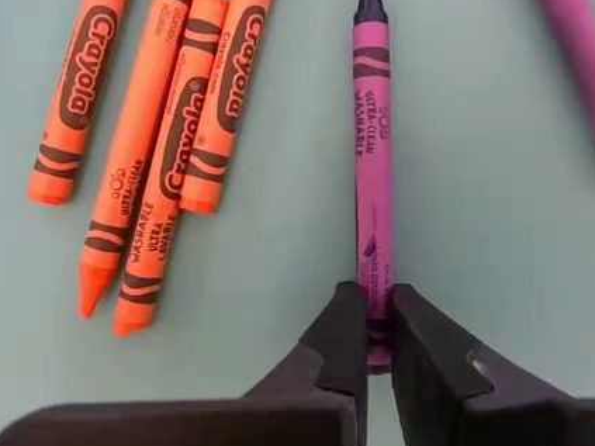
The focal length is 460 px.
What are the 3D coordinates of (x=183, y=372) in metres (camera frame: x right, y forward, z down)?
(-0.025, 0.102, 0.033)

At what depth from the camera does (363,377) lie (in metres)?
0.066

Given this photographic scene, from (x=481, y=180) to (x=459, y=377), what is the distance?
4.4cm

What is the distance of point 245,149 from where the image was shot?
0.096 m

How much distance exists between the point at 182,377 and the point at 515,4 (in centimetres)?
10.4

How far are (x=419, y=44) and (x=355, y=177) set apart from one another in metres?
0.030

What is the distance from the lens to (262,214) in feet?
0.318

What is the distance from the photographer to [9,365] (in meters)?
0.107

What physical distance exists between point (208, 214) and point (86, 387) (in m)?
0.048

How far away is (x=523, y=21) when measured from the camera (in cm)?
8.7

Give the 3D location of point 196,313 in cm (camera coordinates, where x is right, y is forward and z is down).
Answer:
(-2.2, 10.0, 1.9)

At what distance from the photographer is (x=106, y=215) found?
0.098 metres

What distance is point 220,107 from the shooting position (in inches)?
3.65

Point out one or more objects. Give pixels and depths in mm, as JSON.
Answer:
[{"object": "purple crayon", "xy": [372, 169], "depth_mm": 91}]

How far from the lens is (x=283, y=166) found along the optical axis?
9.6 cm
